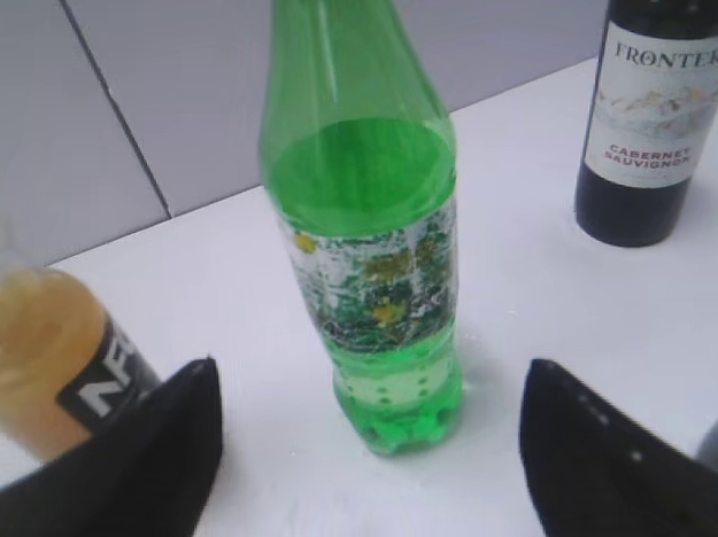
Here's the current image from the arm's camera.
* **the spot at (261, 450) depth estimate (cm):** 25.5
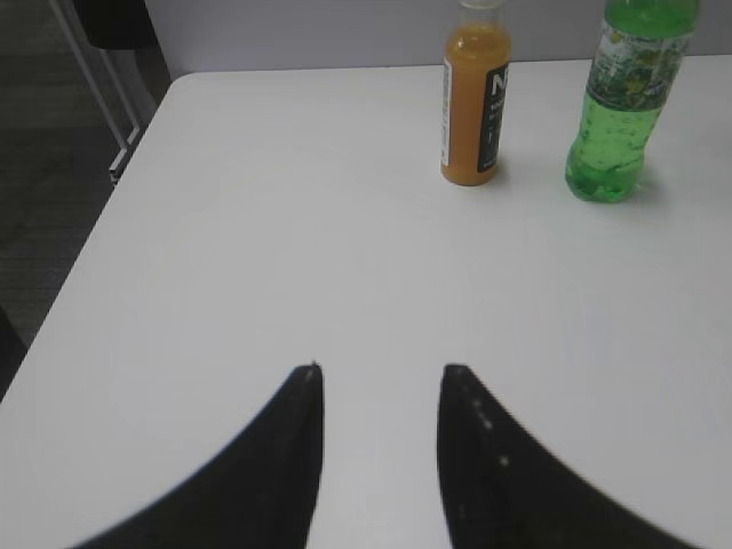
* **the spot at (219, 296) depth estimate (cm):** 42.4
